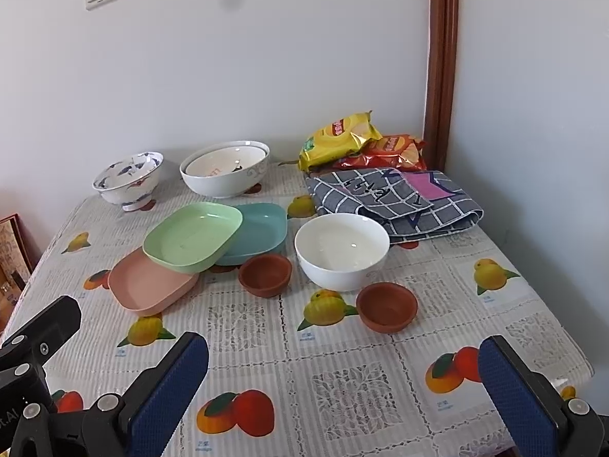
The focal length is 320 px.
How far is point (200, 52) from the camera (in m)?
0.566
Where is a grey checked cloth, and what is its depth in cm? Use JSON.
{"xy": [421, 204], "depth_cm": 53.1}
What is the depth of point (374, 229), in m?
0.435
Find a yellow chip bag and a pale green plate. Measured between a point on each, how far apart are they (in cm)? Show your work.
Yellow chip bag: at (344, 136), depth ≈ 62.9 cm
Pale green plate: at (198, 232), depth ≈ 45.9 cm
Difference in the image plane ≈ 30.5 cm
Depth difference = 62.9 - 45.9 = 17.0 cm
Straight-line distance = √(difference in the image plane² + depth difference²) = √(30.5² + 17.0²) = 34.9 cm
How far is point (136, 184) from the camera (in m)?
0.530
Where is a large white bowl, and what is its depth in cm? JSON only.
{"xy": [341, 250], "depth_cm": 44.5}
